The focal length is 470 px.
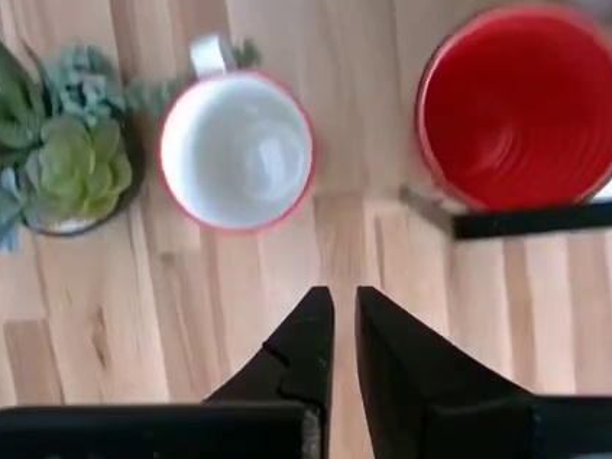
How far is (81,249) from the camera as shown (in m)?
0.37

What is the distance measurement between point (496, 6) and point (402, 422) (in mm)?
334

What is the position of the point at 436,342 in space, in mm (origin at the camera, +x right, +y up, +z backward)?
(21, -18, -76)

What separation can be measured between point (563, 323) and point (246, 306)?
0.23 metres

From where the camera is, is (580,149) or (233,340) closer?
(580,149)

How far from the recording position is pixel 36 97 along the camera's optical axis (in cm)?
27.4

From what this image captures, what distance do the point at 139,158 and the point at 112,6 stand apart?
0.13 m

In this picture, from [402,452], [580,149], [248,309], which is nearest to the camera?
[402,452]

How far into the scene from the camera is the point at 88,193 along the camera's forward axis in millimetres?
281

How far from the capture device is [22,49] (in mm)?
355

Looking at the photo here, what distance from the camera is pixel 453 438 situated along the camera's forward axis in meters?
0.05

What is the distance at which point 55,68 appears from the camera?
11.42 inches

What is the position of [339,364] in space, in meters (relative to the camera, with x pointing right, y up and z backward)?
(0.025, -0.103, -0.360)

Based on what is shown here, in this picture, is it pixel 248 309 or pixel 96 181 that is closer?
pixel 96 181

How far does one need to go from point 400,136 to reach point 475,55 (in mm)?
107

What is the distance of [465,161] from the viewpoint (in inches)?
11.56

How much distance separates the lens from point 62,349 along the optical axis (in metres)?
0.38
